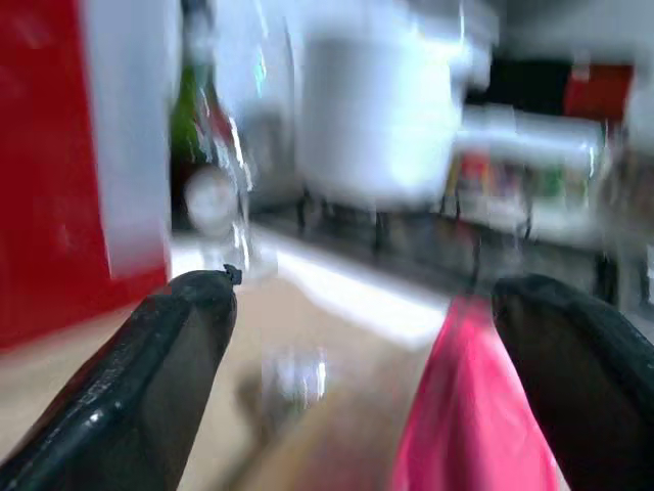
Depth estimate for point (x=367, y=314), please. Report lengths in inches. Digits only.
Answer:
11.9
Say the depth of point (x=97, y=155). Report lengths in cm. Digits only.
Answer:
19.0
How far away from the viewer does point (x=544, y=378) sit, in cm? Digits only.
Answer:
8.1
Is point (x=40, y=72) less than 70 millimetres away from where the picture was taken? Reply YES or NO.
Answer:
NO
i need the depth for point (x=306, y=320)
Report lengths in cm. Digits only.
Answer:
28.5
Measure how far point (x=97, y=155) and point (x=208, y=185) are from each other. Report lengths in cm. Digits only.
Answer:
17.1
